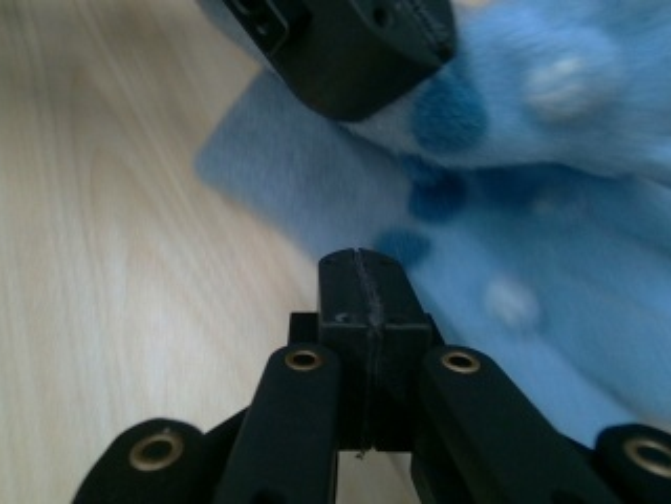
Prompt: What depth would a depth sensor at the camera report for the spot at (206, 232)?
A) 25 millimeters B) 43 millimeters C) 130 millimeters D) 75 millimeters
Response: C)

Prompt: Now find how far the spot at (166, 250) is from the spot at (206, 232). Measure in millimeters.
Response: 13 millimeters

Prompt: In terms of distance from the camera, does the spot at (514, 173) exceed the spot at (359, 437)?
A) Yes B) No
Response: A)

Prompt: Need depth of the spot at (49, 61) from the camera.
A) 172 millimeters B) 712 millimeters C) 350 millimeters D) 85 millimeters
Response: A)

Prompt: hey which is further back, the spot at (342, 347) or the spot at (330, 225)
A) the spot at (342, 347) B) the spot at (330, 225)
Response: B)

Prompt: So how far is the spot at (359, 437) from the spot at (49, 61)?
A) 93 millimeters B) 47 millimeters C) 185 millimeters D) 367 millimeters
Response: C)

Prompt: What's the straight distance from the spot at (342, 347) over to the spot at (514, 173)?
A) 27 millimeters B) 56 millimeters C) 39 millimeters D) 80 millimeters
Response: D)

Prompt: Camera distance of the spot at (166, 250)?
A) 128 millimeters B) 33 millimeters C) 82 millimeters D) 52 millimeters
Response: A)

